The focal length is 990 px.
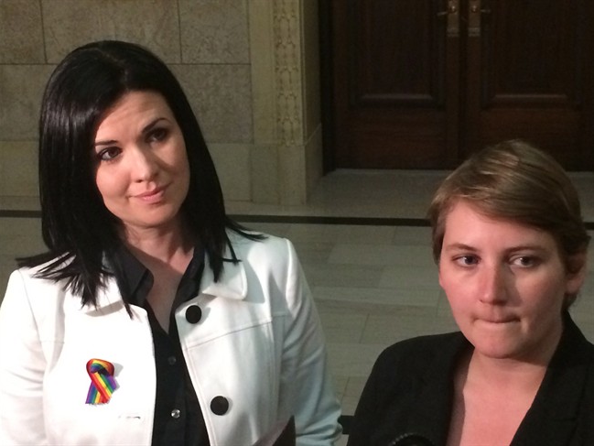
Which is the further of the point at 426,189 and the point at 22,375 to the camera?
the point at 426,189

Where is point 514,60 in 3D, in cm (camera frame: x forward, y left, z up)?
(622, -137, 102)

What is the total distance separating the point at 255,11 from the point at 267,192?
1.06 meters

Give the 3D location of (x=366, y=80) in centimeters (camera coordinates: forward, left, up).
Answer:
(641, -45, 93)

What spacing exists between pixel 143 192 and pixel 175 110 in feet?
0.57

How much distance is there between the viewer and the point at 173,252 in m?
1.84

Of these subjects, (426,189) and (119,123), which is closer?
(119,123)

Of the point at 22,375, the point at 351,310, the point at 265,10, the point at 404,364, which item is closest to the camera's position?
the point at 404,364

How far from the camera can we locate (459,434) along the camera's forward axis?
1.39 metres

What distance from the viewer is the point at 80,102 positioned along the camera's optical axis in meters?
1.69

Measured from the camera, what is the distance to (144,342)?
1.75 meters

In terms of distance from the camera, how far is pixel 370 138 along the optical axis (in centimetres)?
654

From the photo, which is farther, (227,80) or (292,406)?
(227,80)

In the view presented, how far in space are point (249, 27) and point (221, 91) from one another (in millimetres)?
412

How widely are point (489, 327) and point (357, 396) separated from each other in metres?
2.38

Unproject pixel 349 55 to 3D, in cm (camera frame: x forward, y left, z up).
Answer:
(636, -34, 108)

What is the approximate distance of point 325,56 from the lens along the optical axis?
636cm

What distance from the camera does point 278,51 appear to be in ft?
18.6

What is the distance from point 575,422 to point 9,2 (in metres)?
5.29

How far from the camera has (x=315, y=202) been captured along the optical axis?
5926 millimetres

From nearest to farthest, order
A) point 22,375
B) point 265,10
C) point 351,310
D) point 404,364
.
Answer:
point 404,364
point 22,375
point 351,310
point 265,10

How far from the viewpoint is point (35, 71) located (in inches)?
236

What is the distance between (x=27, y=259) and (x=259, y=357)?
0.47 meters
